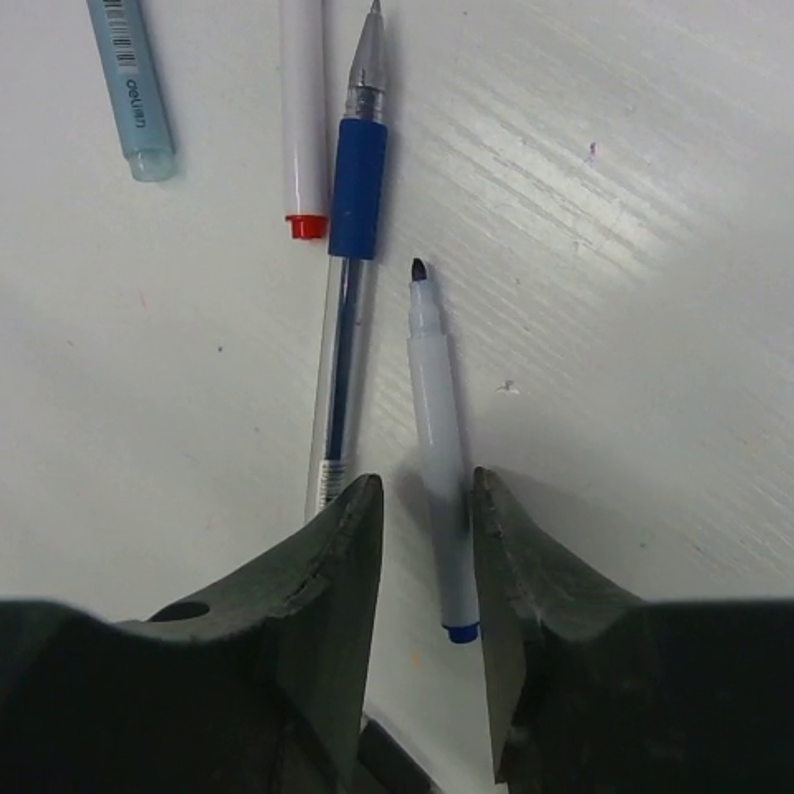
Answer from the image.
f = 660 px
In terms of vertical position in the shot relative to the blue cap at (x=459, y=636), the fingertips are further up.
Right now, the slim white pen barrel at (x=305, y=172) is 8 cm from the gripper tips.
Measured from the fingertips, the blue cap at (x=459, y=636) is 4 cm away.
